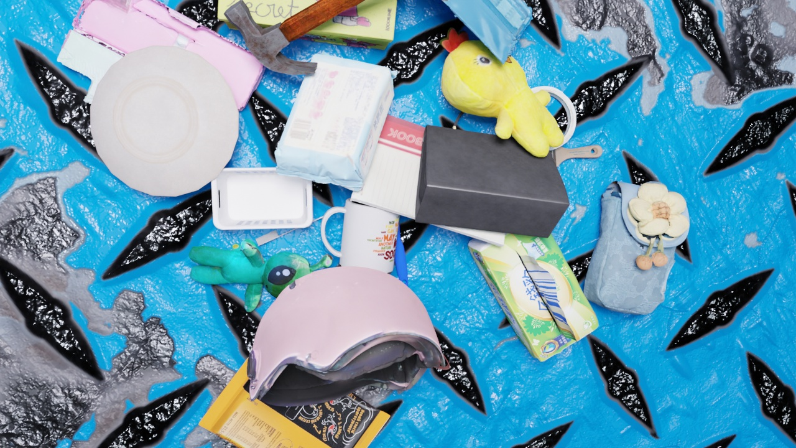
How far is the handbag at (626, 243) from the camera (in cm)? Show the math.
Opposite edges: (637, 185), (612, 310)
Real size ~ 18.3 cm
Apparent size = sqrt((637 - 612)**2 + (310 - 185)**2) = 127 px
Focal length ~ 570 px
Distance from the camera = focal length * real size / apparent size = 570 * 18.3 / 127 = 82.1 cm
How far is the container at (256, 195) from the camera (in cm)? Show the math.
Opposite edges: (211, 199), (312, 197)
Real size ~ 13.6 cm
Apparent size = sqrt((312 - 211)**2 + (199 - 197)**2) = 101 px
Distance from the camera = focal length * real size / apparent size = 570 * 13.6 / 101 = 76.8 cm
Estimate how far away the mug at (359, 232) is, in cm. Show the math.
Opposite edges: (320, 234), (397, 234)
Real size ~ 10.5 cm
Apparent size = 397 - 320 = 77 px
Distance from the camera = focal length * real size / apparent size = 570 * 10.5 / 77 = 77.7 cm
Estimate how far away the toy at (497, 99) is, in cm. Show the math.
Opposite edges: (446, 57), (567, 139)
Real size ~ 19.5 cm
Apparent size = sqrt((567 - 446)**2 + (139 - 57)**2) = 146 px
Distance from the camera = focal length * real size / apparent size = 570 * 19.5 / 146 = 76.1 cm
